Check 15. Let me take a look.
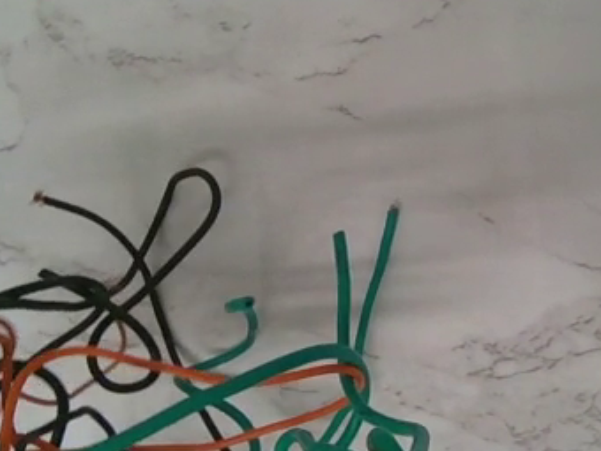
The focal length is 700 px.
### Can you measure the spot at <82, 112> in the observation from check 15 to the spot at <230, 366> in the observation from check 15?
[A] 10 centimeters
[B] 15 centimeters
A

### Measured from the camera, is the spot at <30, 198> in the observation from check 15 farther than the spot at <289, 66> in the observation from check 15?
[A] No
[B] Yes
B

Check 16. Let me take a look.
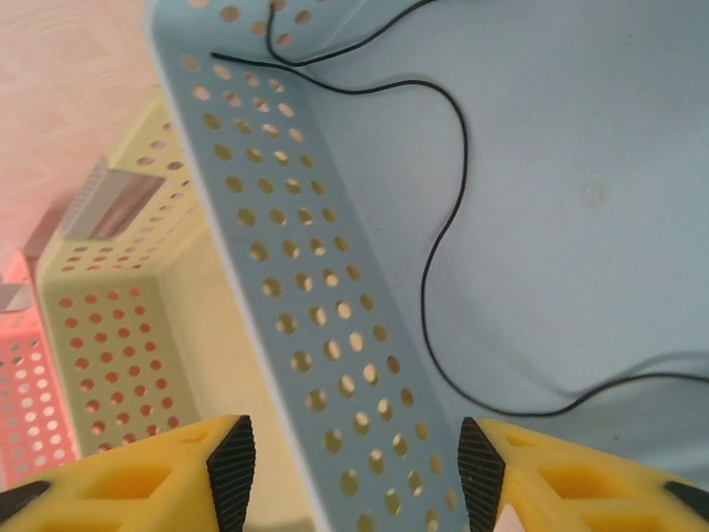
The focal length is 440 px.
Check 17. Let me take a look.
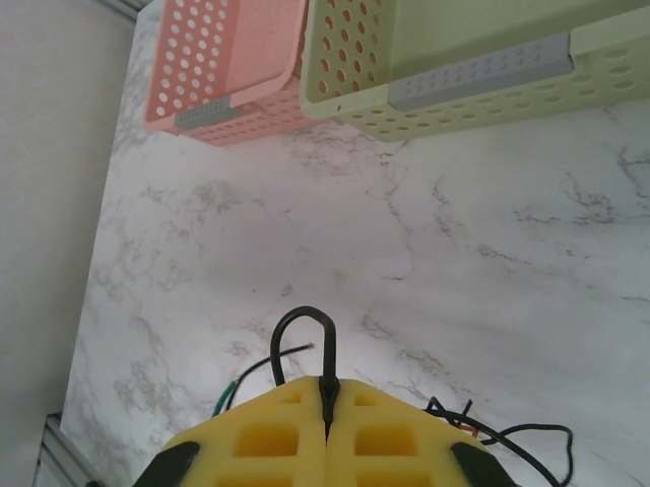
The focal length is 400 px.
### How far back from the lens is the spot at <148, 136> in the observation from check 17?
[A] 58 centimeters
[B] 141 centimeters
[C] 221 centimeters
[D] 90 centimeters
A

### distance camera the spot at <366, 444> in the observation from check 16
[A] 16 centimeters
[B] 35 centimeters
A

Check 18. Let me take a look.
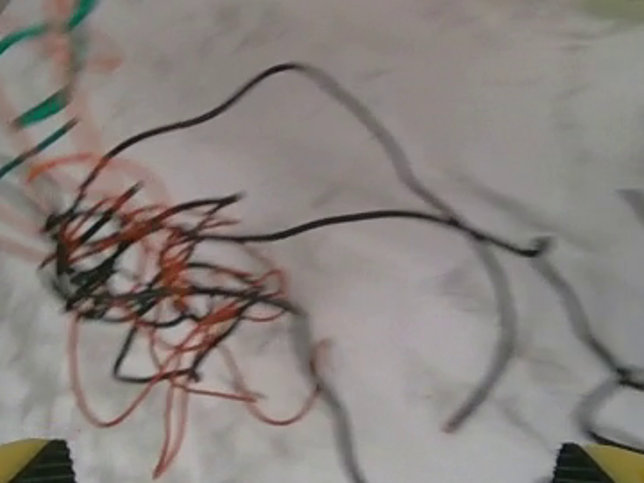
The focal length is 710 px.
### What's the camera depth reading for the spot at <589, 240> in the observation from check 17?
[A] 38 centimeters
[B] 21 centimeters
B

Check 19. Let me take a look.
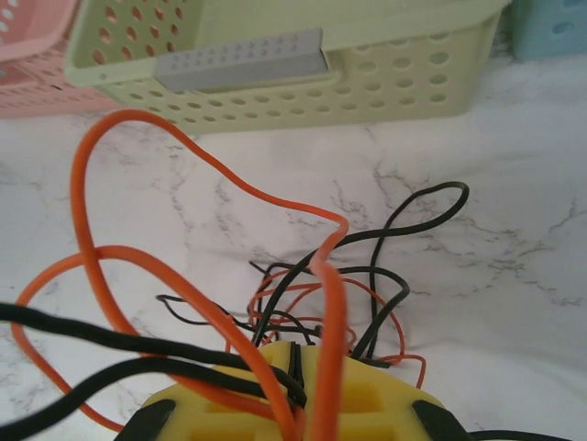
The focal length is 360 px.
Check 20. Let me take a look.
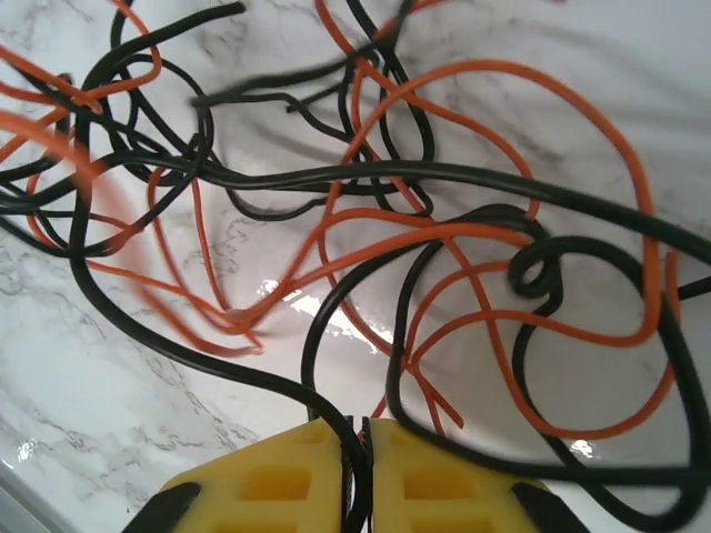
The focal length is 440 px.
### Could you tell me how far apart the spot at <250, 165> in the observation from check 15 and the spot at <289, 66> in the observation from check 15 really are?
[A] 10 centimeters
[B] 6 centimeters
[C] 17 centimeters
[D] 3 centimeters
D

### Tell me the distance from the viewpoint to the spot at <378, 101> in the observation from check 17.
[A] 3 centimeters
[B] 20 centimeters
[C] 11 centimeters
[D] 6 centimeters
B

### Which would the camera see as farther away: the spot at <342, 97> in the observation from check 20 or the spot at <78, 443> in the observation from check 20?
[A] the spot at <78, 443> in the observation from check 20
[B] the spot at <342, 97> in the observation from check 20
A

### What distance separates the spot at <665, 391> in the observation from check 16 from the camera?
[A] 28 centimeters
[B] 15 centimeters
B

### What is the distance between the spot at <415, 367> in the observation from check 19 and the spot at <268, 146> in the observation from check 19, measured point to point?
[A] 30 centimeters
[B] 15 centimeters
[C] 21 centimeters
B

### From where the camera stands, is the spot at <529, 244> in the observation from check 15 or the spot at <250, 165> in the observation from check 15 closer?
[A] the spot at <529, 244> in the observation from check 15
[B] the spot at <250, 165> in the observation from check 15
A

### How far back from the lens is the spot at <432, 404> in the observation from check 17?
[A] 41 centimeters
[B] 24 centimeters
B

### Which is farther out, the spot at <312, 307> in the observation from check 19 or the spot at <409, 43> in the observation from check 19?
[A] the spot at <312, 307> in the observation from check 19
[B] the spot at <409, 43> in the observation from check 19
A

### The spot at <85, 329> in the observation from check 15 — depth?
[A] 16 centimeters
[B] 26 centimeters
B

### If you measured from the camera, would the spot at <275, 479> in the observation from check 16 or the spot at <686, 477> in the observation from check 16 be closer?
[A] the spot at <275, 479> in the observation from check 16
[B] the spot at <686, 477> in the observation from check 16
B

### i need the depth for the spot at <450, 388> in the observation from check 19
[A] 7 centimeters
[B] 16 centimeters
B

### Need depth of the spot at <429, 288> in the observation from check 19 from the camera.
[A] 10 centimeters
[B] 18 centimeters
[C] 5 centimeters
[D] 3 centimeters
B

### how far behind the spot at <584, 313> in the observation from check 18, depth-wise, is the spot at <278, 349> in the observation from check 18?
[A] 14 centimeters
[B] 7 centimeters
B

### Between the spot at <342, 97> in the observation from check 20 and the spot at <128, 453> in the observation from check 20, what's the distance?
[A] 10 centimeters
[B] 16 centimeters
B

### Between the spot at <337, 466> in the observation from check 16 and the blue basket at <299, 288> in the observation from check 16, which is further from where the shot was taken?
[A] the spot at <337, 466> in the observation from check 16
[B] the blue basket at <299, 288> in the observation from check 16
B

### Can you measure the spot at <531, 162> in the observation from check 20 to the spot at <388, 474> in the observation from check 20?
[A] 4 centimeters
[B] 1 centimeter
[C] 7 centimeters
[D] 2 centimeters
C

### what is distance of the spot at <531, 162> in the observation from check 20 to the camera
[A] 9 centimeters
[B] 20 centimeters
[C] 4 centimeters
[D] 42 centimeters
A

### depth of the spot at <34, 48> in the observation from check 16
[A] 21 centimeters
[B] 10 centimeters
A

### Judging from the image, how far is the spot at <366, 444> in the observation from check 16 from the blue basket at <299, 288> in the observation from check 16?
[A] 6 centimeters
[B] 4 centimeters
A

